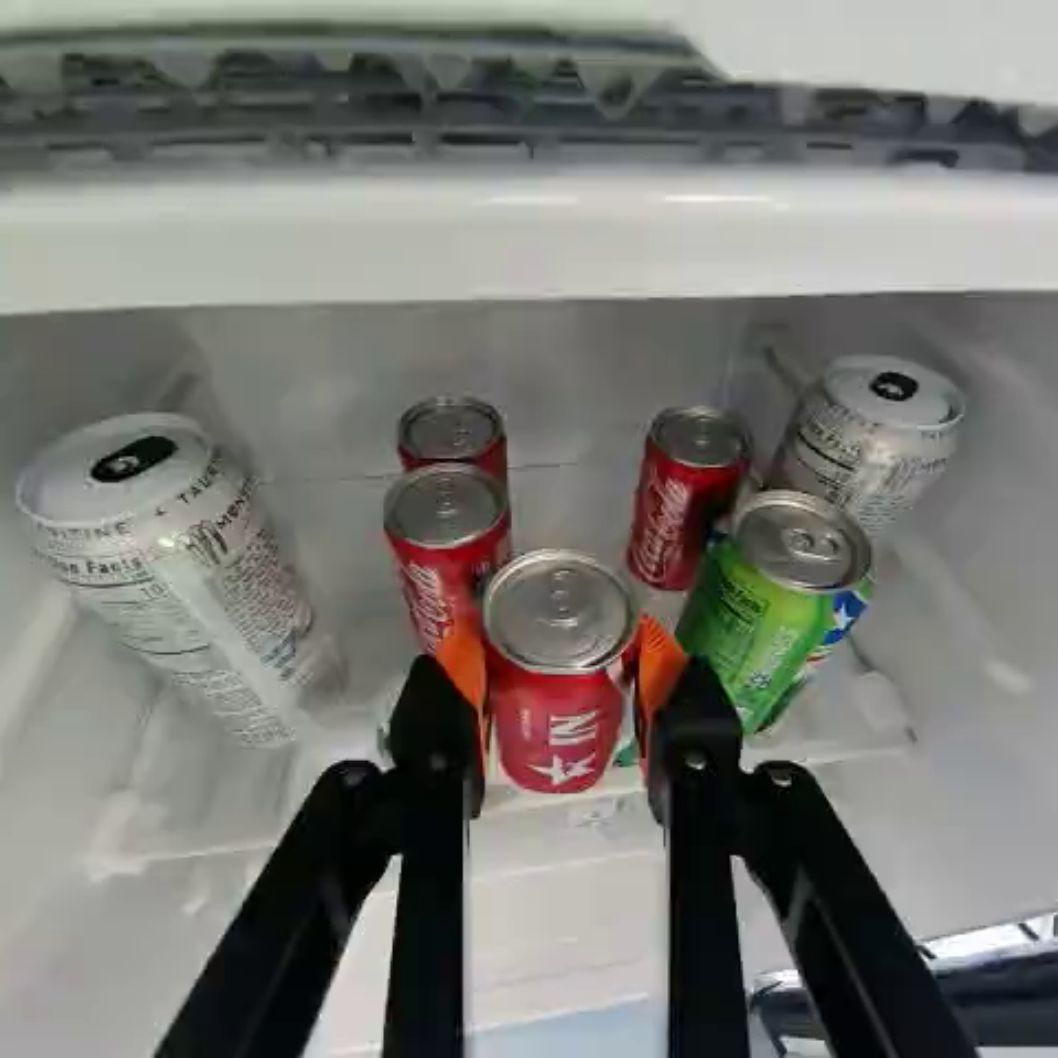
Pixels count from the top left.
Q: the red can at pixel column 558, row 717 how wide
[mm]
A: Close to 43 millimeters.
Q: How far are the green can at pixel column 772, row 607 and the white ledge from each other (mm)?
A: Approximately 159 millimeters.
Q: the white ledge vs the red can at pixel column 558, row 717, which is further away
A: The red can is further away.
Q: What is the length of the red can at pixel column 558, row 717 at its widest or tallest, whichever is longer (mm)?
A: I'd put the red can at pixel column 558, row 717 at 82 millimeters.
